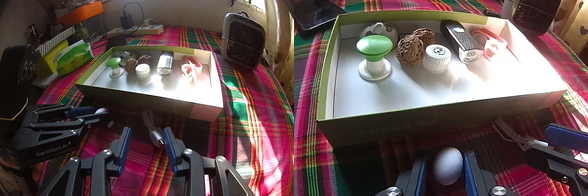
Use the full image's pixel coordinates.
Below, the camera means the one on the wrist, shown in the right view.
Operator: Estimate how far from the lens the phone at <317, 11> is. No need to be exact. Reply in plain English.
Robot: 204 mm.
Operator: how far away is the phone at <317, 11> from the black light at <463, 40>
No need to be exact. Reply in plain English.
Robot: Estimated: 241 mm.
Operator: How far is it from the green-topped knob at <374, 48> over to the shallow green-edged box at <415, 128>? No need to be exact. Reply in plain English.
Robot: Looks like 77 mm.
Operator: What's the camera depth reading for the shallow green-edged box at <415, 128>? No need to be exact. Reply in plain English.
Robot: 126 mm or so.
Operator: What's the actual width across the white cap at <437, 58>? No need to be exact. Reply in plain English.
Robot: Roughly 27 mm.
